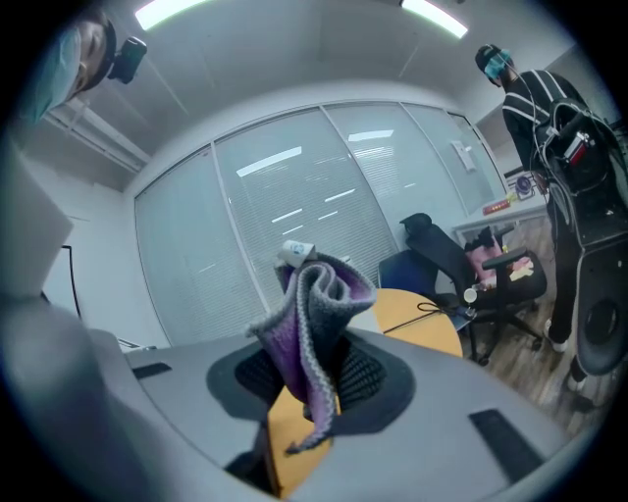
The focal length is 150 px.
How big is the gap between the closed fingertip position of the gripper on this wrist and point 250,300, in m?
1.030

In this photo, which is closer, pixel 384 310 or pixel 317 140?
pixel 384 310

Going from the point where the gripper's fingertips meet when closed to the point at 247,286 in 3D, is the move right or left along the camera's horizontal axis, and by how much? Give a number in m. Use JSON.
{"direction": "left", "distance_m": 0.474}

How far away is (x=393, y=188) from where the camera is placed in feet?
3.723

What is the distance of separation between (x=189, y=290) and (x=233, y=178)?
3.148ft

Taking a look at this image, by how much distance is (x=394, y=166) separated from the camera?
3.796ft

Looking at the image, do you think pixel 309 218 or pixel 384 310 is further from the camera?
pixel 309 218

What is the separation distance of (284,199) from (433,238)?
116.8 cm

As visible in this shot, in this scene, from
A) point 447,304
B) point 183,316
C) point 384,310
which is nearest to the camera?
point 384,310

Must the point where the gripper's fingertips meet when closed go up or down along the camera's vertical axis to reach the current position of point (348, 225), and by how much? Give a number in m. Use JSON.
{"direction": "up", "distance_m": 0.246}

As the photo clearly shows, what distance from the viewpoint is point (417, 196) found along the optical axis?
1155 millimetres

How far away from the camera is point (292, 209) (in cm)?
105.5

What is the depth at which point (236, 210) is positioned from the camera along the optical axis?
1021mm

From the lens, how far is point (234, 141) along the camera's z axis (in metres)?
1.058

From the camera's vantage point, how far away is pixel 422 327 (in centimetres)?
32.8

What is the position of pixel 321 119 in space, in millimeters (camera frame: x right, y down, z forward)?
(58, -1270, 1136)

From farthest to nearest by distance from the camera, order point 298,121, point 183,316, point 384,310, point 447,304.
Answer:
point 298,121
point 183,316
point 447,304
point 384,310

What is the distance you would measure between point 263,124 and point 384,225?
1.432 metres

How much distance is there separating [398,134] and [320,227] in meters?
1.371

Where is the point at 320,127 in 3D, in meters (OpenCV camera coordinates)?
(0.046, -1.138, 1.126)

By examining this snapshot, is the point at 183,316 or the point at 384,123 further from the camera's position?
the point at 384,123

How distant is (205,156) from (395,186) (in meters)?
1.733

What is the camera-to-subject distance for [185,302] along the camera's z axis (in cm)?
93.8

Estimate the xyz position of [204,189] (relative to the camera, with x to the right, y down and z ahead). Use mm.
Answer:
(-919, -517, 1010)

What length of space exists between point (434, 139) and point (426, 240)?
149.7 cm

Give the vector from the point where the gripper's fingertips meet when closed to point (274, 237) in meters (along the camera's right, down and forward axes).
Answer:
(-0.286, -0.153, 0.925)

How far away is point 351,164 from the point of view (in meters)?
1.118
